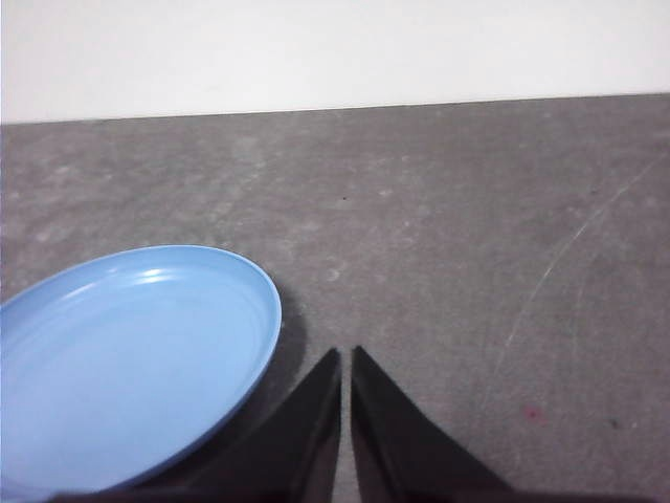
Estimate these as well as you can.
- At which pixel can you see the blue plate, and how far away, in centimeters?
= (126,361), 29.4 cm
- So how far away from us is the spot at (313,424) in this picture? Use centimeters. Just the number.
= 8.4
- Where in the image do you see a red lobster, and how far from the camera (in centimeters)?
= not in the image
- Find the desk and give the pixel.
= (471,231)
